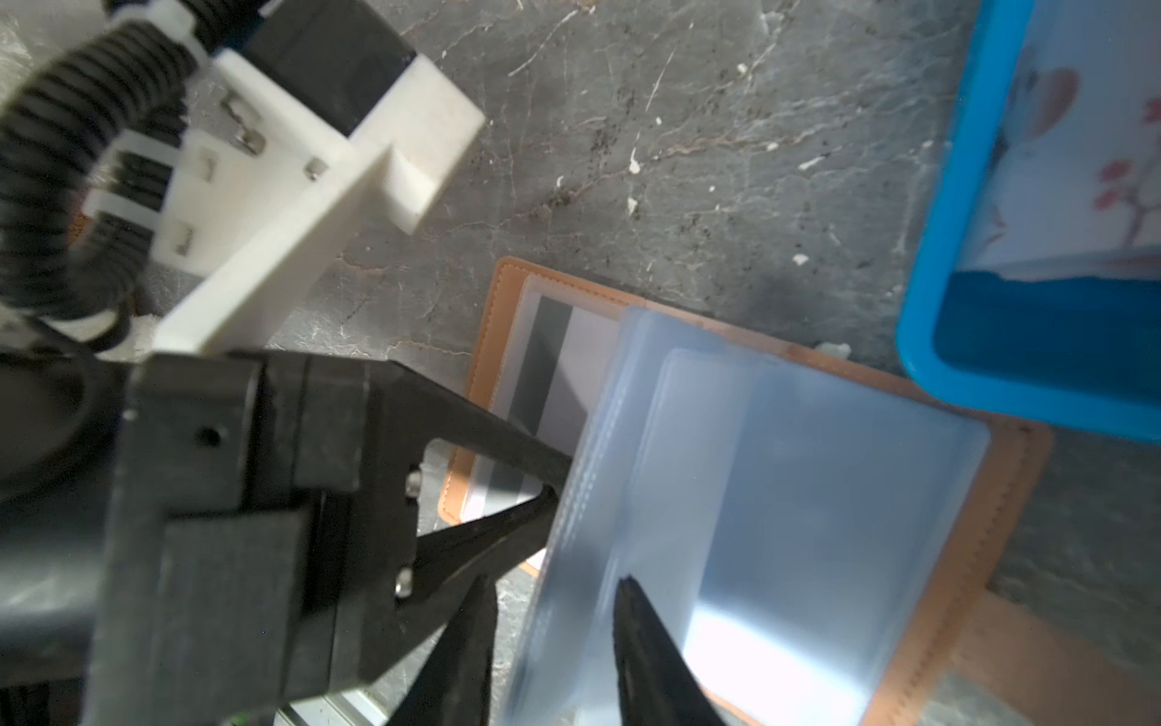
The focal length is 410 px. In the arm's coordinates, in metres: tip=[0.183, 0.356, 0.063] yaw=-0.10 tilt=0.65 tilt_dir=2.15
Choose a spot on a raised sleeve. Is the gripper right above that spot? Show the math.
Raised sleeve: pixel (784, 503)
Spot straight below the gripper: (561, 596)
Error right in the image ≈ 0.049 m
Error up in the image ≈ 0.013 m
Image right, in the arm's axes = (cos(yaw), sin(yaw)) = (cos(-0.10), sin(-0.10)) = (0.995, -0.100)
Image up, in the arm's axes = (-sin(yaw), cos(yaw)) = (0.100, 0.995)
Move = error right * image right + error up * image up = 0.049 * (0.995, -0.100) + 0.013 * (0.100, 0.995) = (0.050, 0.008) m
Goal = tip + move = (0.183, 0.356) + (0.050, 0.008) = (0.233, 0.364) m
Length of the move = sqrt(0.050^2 + 0.008^2) = 0.051 m
Lined up (within 0.02 m)? 0.051 >= 0.02, so no
